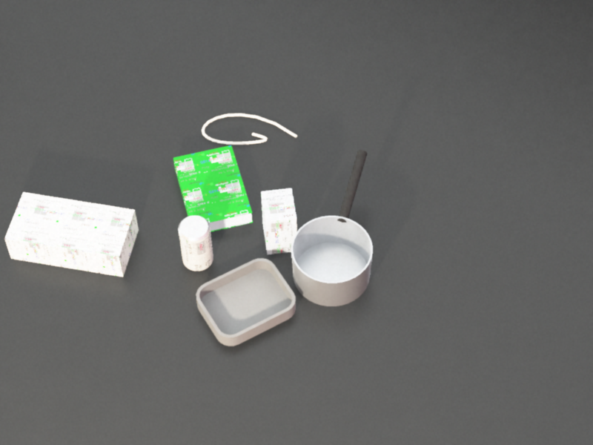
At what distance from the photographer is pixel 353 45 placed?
3.230 metres

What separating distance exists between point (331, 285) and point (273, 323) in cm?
15.0

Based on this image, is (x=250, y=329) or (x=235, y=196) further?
(x=235, y=196)

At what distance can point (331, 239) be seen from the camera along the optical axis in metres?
2.879

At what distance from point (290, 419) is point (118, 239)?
536 millimetres

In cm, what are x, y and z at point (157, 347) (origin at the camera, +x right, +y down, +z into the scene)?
(-28.8, 25.9, 274.5)

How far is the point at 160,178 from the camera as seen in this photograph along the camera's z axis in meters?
3.000

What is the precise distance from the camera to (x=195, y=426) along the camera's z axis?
2.638 m

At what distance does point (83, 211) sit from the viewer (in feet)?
9.361

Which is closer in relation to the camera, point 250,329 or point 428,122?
point 250,329

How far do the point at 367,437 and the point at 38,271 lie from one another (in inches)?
31.55

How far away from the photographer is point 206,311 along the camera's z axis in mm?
2753

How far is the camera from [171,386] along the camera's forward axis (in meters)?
2.692

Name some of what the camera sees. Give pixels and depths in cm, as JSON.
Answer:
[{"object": "box", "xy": [72, 233], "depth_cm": 282.0}]

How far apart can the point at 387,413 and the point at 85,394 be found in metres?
0.611

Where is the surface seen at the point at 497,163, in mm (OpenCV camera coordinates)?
(458, -134, 3014)

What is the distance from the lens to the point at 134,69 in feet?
10.474

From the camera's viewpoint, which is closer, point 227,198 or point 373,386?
point 373,386
